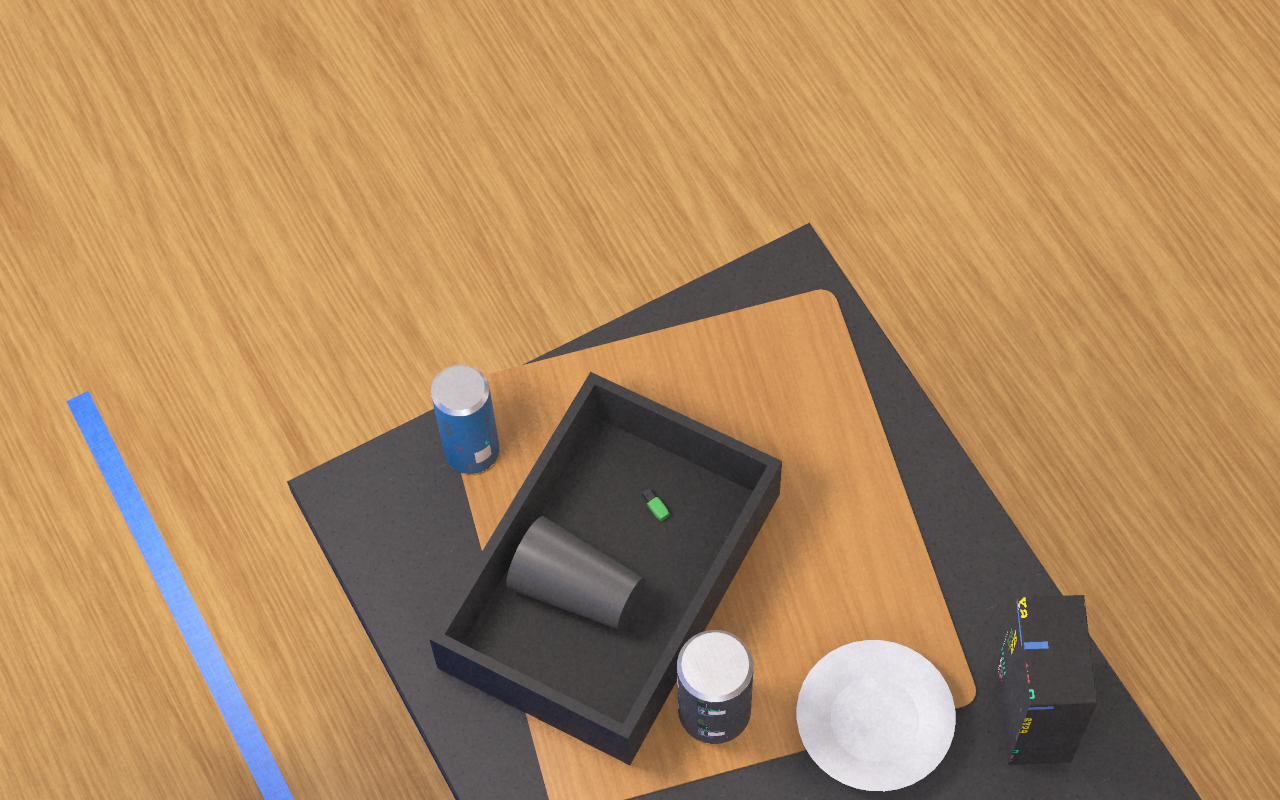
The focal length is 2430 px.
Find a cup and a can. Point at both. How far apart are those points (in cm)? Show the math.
Cup: at (573, 575), depth ~ 219.0 cm
Can: at (465, 418), depth ~ 220.2 cm
Difference across the image ~ 17.2 cm
Depth difference = 220.2 - 219.0 = 1.2 cm
Straight-line distance = sqrt(difference across the image**2 + depth difference**2) = sqrt(17.2**2 + 1.2**2) = 17.2 cm
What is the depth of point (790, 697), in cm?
220.8
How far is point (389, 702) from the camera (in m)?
2.933
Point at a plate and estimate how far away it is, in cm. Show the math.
Location: (876, 715)
Opposite edges: (797, 715), (954, 715)
Apparent span = 954 - 797 = 157 px
True span ~ 14.0 cm
Distance from the camera = focal length * true span / apparent span = 2430 * 14.0 / 157 = 216.7 cm
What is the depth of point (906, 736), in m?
2.185
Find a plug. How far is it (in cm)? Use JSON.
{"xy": [656, 505], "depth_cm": 228.1}
